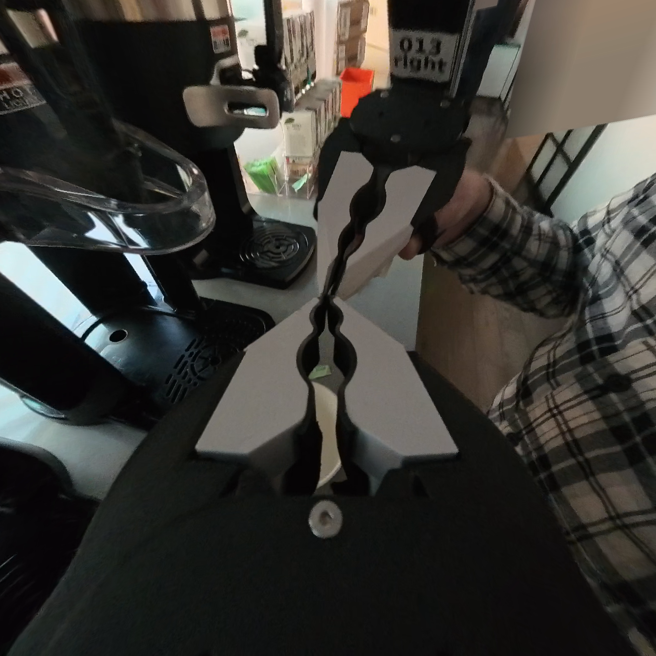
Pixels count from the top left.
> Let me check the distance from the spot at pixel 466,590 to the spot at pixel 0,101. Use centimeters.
27.5 cm.
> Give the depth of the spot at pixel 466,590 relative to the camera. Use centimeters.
4.1 cm.
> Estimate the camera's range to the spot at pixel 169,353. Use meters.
0.363 m.
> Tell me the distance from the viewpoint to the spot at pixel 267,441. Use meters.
0.066 m.
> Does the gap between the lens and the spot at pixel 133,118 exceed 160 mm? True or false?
True.
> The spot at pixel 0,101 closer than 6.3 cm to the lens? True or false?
False.
